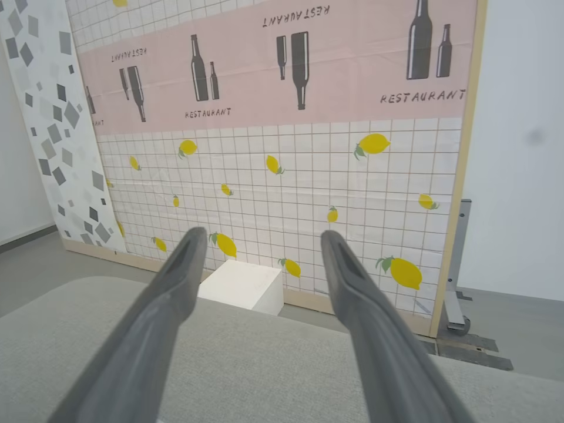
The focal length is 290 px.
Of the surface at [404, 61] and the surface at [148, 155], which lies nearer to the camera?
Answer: surface at [404, 61]
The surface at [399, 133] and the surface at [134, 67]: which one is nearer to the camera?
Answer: surface at [399, 133]
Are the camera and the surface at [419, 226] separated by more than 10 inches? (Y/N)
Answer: Y
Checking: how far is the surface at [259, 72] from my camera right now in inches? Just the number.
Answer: 30.8
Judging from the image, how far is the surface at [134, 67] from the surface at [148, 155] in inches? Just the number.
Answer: 11.7
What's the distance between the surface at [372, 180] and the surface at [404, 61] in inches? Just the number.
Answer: 11.0
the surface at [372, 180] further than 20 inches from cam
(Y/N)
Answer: Y
